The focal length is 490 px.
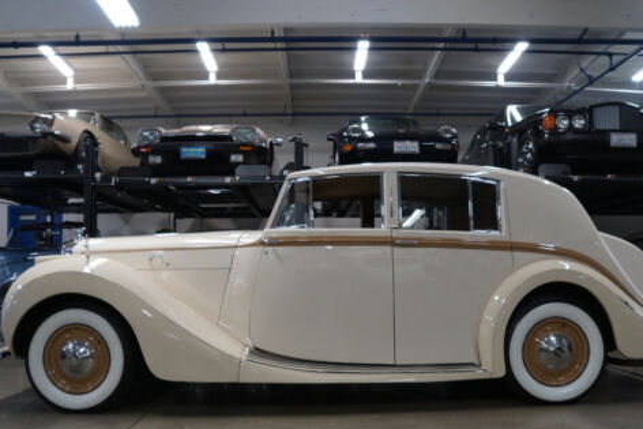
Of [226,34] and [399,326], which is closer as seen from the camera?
[399,326]

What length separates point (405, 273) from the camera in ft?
9.73

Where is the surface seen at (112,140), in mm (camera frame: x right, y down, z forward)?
(-3135, -1096, 7476)

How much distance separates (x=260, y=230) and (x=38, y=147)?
4244 millimetres

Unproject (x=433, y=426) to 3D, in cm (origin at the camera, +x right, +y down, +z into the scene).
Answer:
(62, 117, 265)

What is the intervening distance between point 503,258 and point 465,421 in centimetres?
101

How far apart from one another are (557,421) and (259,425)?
5.48 ft

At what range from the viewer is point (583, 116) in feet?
19.1

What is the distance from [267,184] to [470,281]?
3717 millimetres

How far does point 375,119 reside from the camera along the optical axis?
6.94 m

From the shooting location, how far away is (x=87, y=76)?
10492mm

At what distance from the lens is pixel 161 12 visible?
24.7 feet

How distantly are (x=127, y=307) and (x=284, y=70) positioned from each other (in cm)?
781

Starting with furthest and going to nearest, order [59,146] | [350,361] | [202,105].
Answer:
[202,105] → [59,146] → [350,361]

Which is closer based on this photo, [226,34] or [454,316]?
[454,316]

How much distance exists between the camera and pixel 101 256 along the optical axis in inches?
125

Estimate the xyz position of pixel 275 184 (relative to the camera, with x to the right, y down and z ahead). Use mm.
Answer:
(-576, -374, 6253)

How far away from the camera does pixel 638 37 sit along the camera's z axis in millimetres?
9256

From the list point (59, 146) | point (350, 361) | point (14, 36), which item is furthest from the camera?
point (14, 36)

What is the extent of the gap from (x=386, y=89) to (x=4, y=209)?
410 inches

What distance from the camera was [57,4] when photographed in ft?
24.9

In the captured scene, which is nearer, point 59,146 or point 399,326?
point 399,326

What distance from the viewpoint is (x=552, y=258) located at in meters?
3.08
